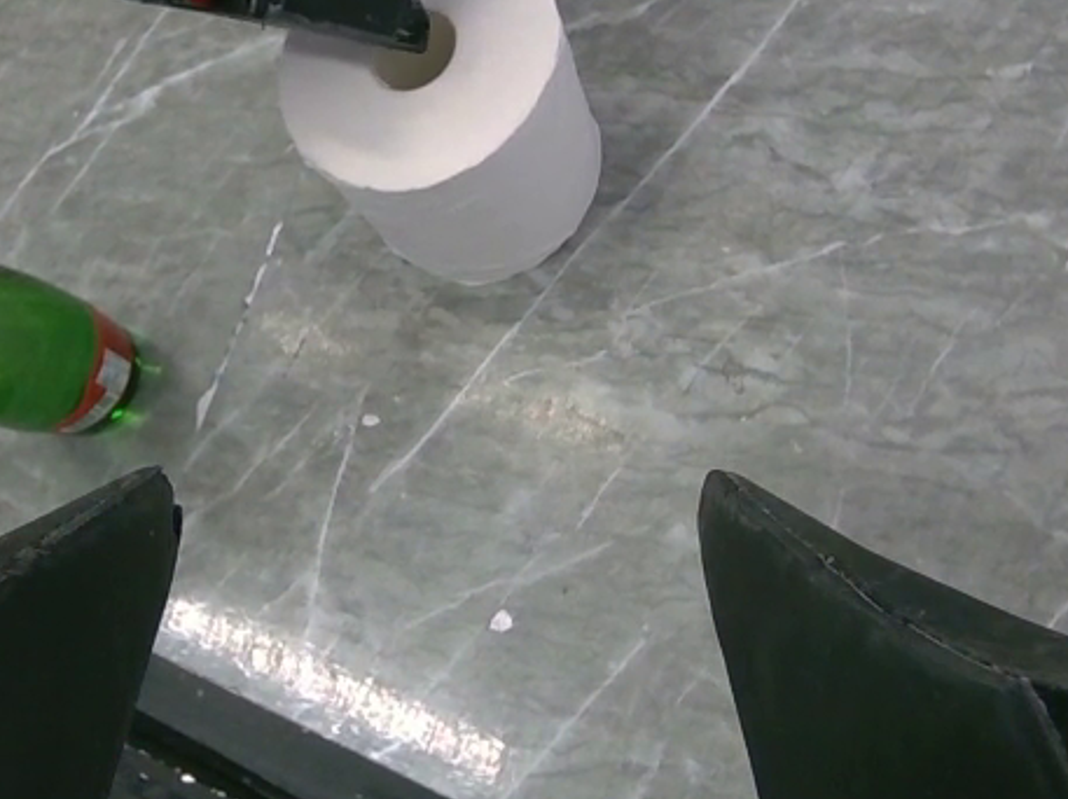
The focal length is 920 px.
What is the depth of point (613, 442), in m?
0.383
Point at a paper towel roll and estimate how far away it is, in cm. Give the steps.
Pixel: (466, 162)
Edge pixels: (355, 207), (558, 13)
Span in the image = √((558 - 355)² + (207 - 13)²) = 281 px
Actual span ≈ 10.1 cm
Distance = focal length · actual span / span in the image = 920 · 10.1 / 281 = 33.1 cm
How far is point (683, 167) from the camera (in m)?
0.404
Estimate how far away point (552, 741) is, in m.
0.361
